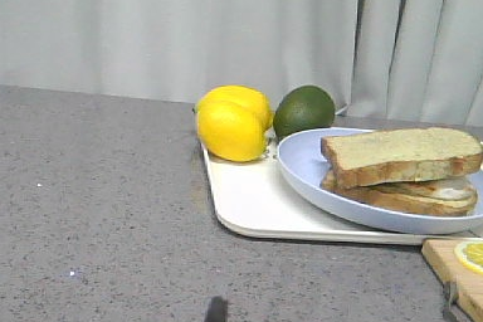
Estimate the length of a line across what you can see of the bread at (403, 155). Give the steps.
Actual span: about 14.2 cm
Edge pixels: (330, 163), (482, 147)
Span in the image = sqrt((482 - 330)^2 + (163 - 147)^2) = 153 px
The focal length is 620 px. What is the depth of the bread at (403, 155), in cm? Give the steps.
Distance = focal length * actual span / span in the image = 620 * 14.2 / 153 = 57.5 cm
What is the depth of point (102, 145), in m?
0.681
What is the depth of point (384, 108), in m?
0.871
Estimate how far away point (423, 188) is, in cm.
57.8
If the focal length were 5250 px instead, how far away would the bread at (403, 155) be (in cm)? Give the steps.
Distance = focal length * actual span / span in the image = 5250 * 14.2 / 153 = 487.3 cm
